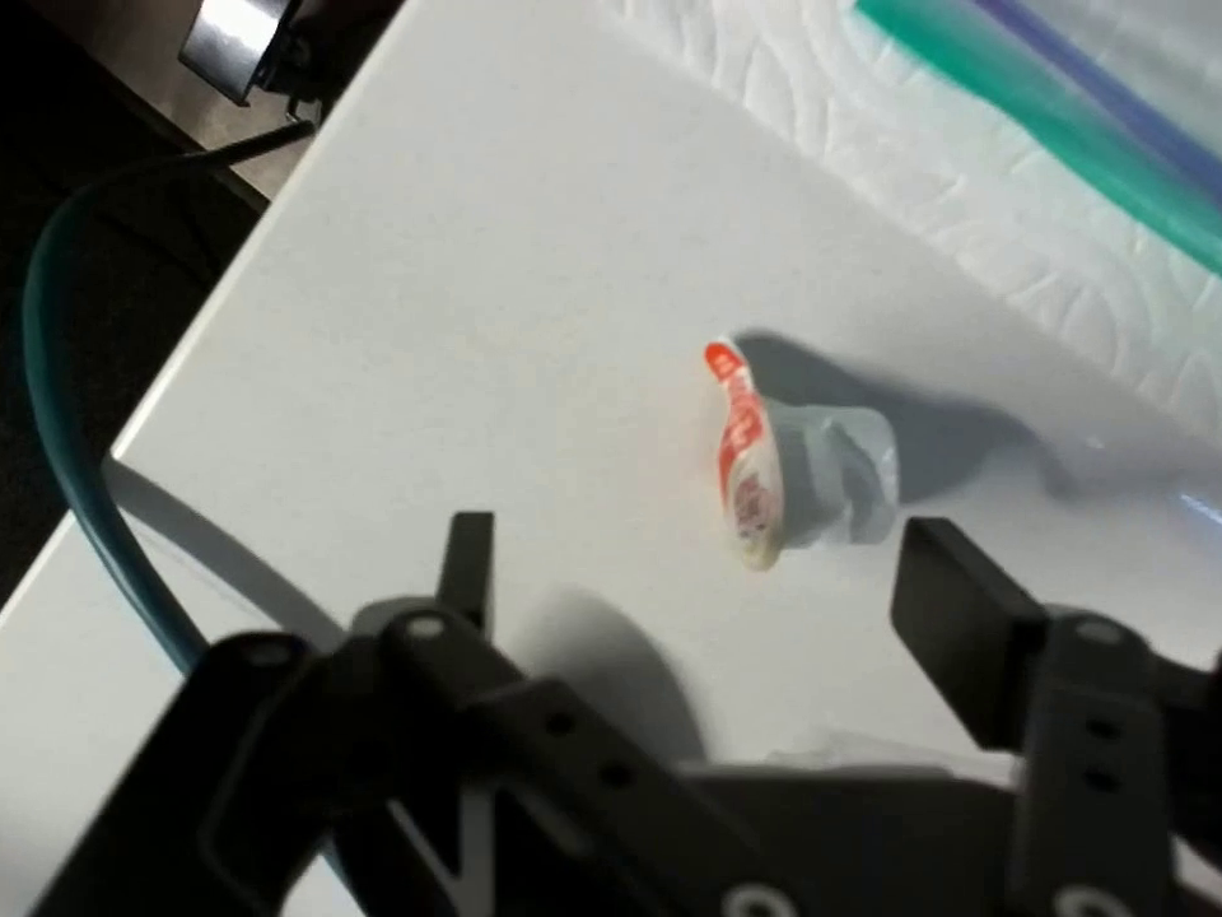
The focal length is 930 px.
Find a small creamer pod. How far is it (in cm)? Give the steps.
Location: (821, 478)
Opposite edges: (718, 456), (895, 436)
Size in the image = sqrt((895 - 718)^2 + (456 - 436)^2) = 178 px
True size ≈ 3.4 cm
Depth = focal length * true size / size in the image = 930 * 3.4 / 178 = 17.8 cm
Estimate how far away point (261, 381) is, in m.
0.204
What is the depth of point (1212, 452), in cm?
19.2
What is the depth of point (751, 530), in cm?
18.1
